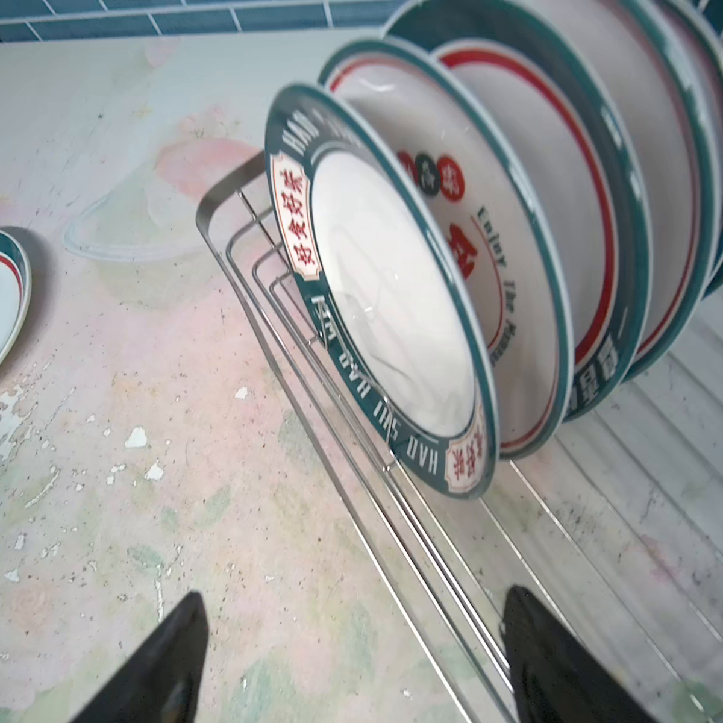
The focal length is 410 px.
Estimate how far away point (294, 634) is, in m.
0.283
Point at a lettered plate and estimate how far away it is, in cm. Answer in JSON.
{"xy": [442, 134], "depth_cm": 15.4}
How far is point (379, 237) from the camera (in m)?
0.195
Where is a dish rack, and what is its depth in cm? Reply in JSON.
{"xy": [707, 528], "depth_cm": 25.2}
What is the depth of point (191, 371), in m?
0.362
